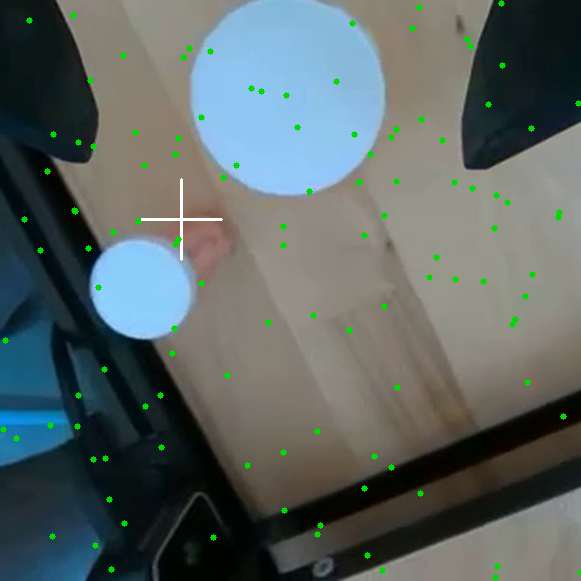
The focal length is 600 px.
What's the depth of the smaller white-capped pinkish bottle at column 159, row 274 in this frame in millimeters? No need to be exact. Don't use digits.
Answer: one hundred fifty-two millimetres
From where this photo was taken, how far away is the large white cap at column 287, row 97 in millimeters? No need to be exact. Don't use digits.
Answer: one hundred thirty-seven millimetres
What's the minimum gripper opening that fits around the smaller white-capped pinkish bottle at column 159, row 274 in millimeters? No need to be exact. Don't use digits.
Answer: twenty-three millimetres
